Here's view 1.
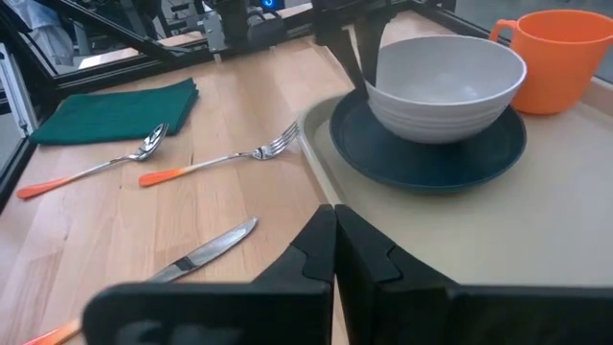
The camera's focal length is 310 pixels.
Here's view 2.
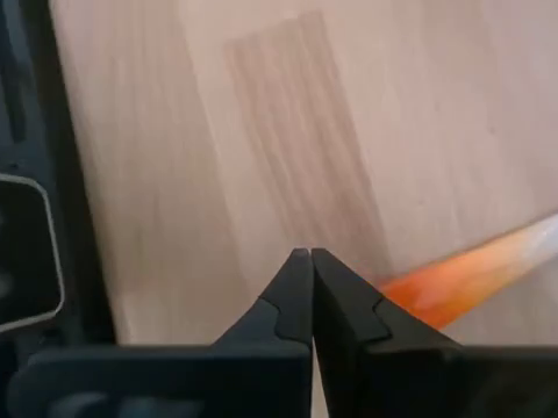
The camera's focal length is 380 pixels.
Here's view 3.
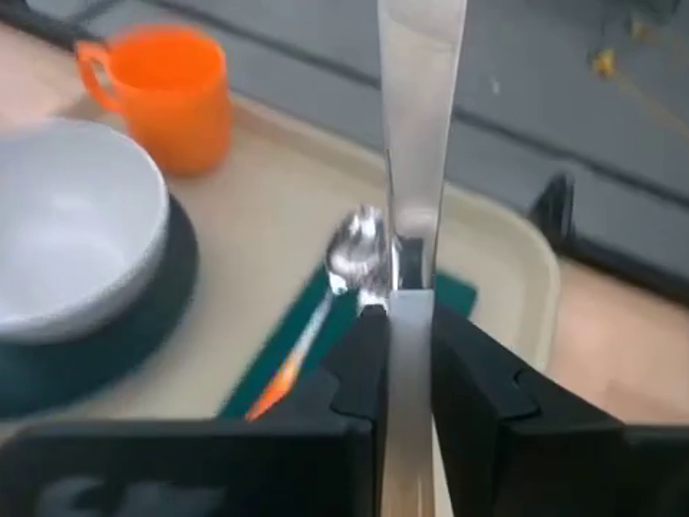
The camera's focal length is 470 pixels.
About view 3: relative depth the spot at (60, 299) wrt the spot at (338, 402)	25 centimeters
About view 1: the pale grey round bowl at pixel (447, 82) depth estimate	35 centimeters
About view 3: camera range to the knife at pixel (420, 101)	10 centimeters
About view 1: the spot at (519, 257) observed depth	25 centimeters
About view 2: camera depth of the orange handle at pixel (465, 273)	11 centimeters
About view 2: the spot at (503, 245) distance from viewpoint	11 centimeters
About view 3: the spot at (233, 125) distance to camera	44 centimeters
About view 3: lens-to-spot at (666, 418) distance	34 centimeters
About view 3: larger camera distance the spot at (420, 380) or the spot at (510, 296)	the spot at (510, 296)
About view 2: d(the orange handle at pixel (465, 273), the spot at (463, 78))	6 centimeters
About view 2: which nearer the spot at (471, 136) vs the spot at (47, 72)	the spot at (471, 136)
